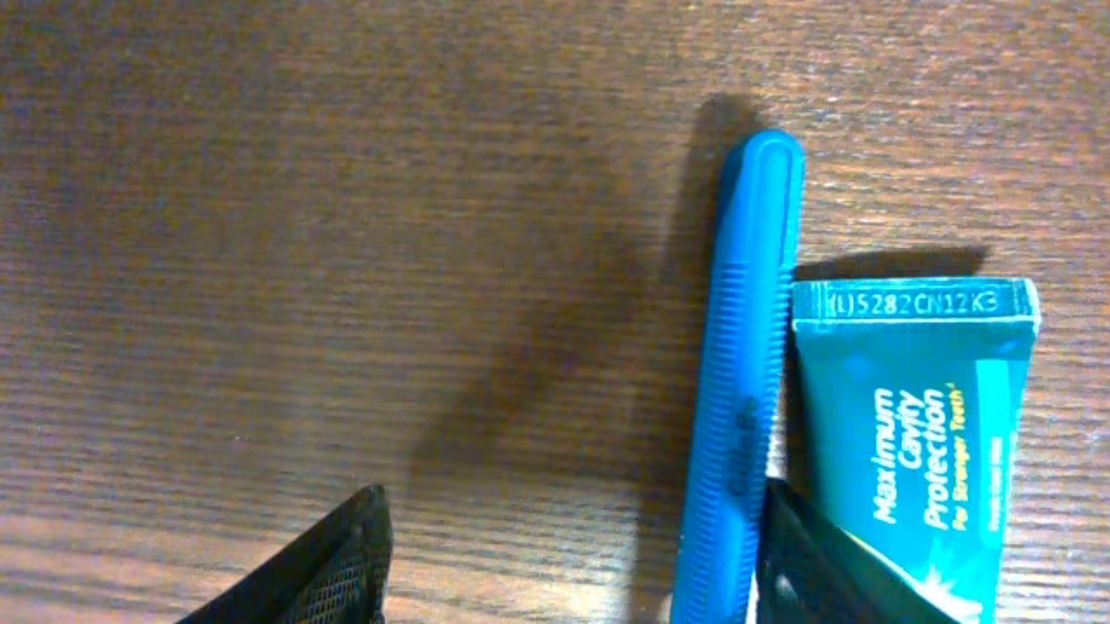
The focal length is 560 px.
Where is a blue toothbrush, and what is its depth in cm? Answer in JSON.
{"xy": [765, 167], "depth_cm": 8.3}
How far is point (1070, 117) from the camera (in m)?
0.088
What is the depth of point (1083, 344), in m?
0.092
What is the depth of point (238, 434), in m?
0.103
